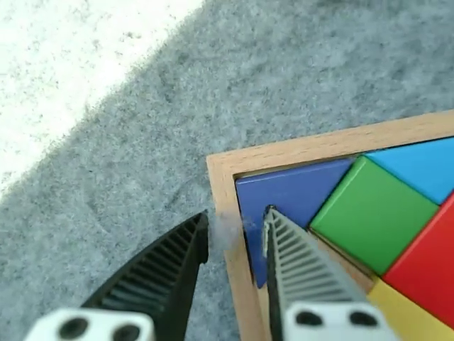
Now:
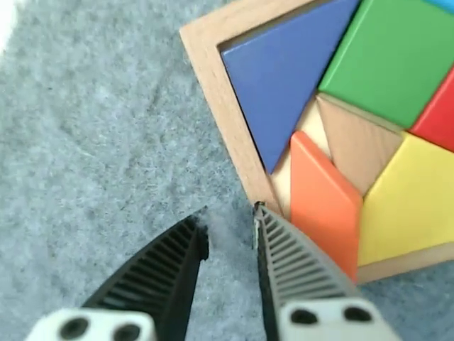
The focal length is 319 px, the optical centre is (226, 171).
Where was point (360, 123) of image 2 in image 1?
[339, 261]
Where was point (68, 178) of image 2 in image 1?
[80, 247]
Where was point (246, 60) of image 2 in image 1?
[254, 190]
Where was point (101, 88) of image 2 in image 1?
[132, 181]
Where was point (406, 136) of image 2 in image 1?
[378, 280]
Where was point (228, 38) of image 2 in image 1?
[244, 172]
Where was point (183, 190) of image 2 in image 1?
hidden
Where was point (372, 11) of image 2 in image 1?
[359, 179]
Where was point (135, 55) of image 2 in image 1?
[167, 164]
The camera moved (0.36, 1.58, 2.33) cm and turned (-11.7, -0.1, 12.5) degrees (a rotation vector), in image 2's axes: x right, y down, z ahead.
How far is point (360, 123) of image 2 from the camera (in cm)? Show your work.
Same point in image 1: (339, 261)
Lens distortion: small
With the camera's turn undone = (339, 261) rotated by (11.7, 0.1, -12.5) degrees = (346, 169)
Disparity in y = 169 - 123 = 46 px
Pixels from centre = 169 - 171 = -2 px
Depth = (focal length * move down - pixels from centre * move ahead) / disparity = (319 * 1.58 - (-2) * 2.33) / 46 = (504.02 - (-4.66)) / 46 = 508.68 / 46 = 11.1 cm
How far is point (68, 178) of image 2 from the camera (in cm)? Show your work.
Same point in image 1: (80, 247)
Lens distortion: small
With the camera's turn undone = (80, 247) rotated by (11.7, 0.1, -12.5) degrees = (98, 209)
Disparity in y = 209 - 178 = 31 px
Pixels from centre = 209 - 171 = 38 px
Depth = (focal length * move down - pixels from centre * move ahead) / disparity = (319 * 1.58 - 38 * 2.33) / 31 = (504.02 - 88.54) / 31 = 415.48 / 31 = 13.4 cm
